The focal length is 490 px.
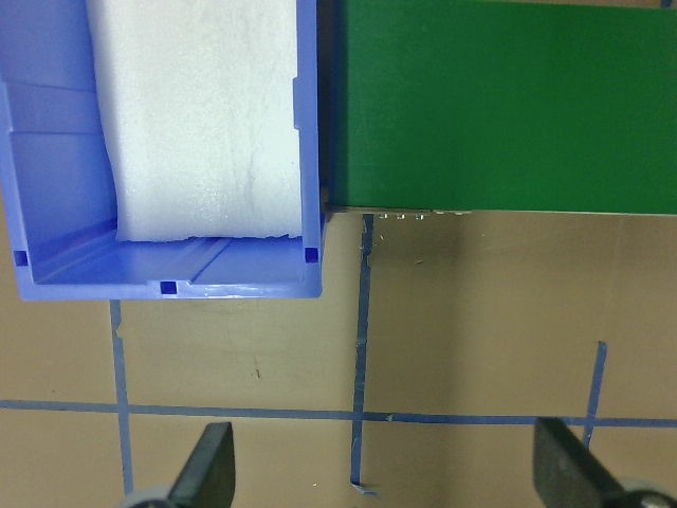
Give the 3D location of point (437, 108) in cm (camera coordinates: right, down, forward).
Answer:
(7.0, -10.8, 35.8)

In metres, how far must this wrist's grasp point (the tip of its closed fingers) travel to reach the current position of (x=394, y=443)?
0.380

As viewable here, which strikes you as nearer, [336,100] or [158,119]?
[336,100]

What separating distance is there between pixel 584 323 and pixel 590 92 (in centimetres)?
23.0

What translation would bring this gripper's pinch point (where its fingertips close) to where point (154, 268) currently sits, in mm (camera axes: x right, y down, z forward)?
(-146, -49, 193)

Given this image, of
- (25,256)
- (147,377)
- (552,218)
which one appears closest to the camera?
(25,256)

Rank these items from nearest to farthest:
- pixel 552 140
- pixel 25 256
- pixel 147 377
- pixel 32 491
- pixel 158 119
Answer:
pixel 25 256
pixel 552 140
pixel 158 119
pixel 147 377
pixel 32 491

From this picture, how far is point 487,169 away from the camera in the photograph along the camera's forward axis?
1.208ft

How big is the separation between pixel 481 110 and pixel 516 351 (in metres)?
0.250

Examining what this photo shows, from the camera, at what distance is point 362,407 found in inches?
19.75

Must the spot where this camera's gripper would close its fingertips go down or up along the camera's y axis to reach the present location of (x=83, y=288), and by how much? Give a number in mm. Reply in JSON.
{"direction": "up", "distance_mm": 36}

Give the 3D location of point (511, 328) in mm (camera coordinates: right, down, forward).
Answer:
(167, 71, 481)

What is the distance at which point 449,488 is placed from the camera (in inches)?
20.69

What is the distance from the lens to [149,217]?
0.414 meters

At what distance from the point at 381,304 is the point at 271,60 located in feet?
0.781

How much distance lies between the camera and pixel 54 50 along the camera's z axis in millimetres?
344

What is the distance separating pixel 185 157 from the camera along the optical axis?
403mm

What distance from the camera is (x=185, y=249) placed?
402mm

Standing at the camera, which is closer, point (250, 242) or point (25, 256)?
point (25, 256)

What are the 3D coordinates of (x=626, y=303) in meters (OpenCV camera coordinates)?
(0.277, 0.046, 0.476)

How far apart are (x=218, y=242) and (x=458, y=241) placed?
0.716ft

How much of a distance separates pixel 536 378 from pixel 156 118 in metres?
0.430

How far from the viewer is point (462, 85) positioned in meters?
0.355

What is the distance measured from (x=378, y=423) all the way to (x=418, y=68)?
345 mm

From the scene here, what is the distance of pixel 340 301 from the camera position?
473 mm

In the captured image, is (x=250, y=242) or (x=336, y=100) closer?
(x=336, y=100)

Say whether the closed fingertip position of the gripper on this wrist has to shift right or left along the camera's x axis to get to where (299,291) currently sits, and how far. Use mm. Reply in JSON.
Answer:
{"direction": "left", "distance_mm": 40}
